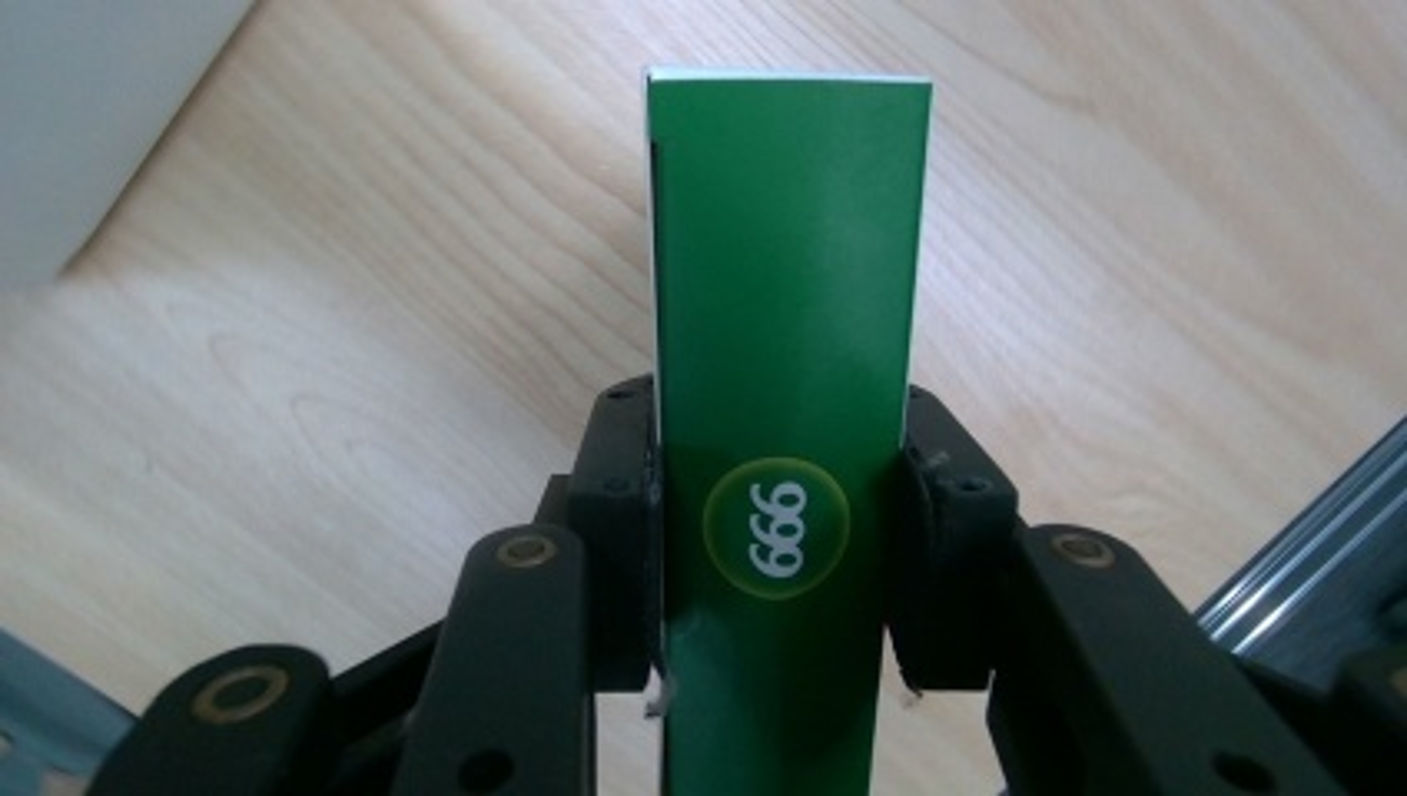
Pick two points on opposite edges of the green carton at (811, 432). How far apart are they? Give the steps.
Real size ≈ 2.8 cm
Edges: (662, 432), (900, 432)
Apparent size = 900 - 662 = 238 px
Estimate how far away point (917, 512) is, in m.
0.082
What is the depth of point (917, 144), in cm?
7.6
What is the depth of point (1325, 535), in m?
0.241
